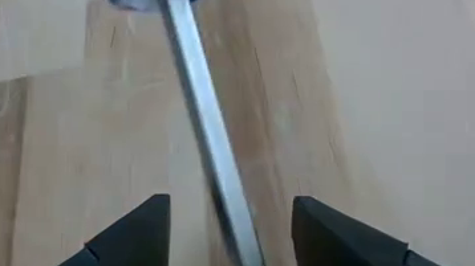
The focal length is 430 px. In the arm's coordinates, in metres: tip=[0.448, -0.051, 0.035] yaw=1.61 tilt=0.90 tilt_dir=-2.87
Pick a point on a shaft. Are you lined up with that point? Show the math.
Shaft: at (238, 245)
Going straight down, the gripper lands at: (247, 238)
Error right in the image ~ -0.003 m
Error up in the image ~ -0.002 m
Image right, in the arm's axes = (cos(yaw), sin(yaw)) = (cos(1.61), sin(1.61)) = (-0.039, 0.999)
Image up, in the arm's axes = (-sin(yaw), cos(yaw)) = (-0.999, -0.039)
Move = error right * image right + error up * image up = -0.003 * (-0.039, 0.999) + (-0.002) * (-0.999, -0.039) = (0.002, -0.003) m
Goal = tip + move = (0.448, -0.051) + (0.002, -0.003) = (0.450, -0.054) m
Distance to move = sqrt(0.002**2 + (-0.003)**2) = 0.004 m
Lined up (within 0.02 m)? 0.004 < 0.02, so yes
